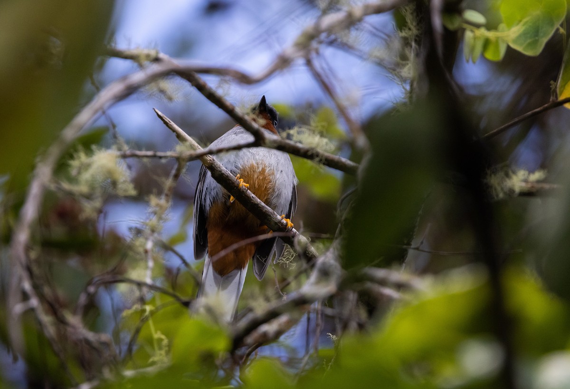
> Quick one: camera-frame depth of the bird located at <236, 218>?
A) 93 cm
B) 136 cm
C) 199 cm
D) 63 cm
D
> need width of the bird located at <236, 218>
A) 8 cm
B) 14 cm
A
